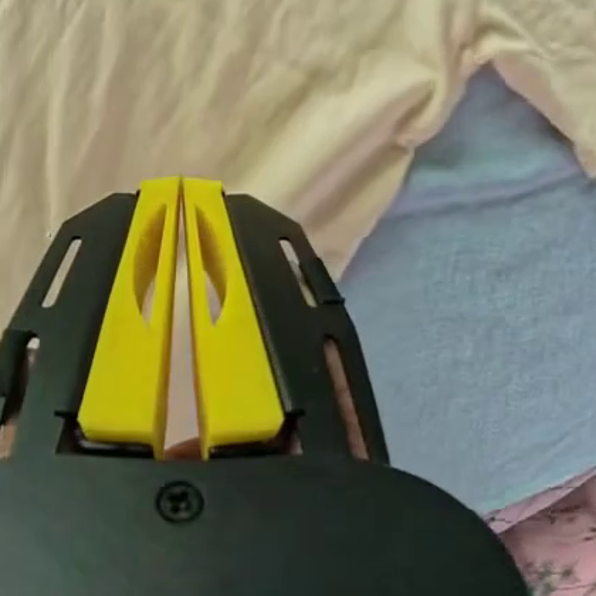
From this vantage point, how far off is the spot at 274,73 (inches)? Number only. 8.7
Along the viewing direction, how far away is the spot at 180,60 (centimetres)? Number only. 21.0
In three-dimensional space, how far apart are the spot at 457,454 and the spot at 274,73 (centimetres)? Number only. 33.3
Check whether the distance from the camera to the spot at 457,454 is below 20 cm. No
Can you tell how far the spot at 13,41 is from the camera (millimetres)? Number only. 189
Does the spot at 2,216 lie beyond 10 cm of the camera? Yes
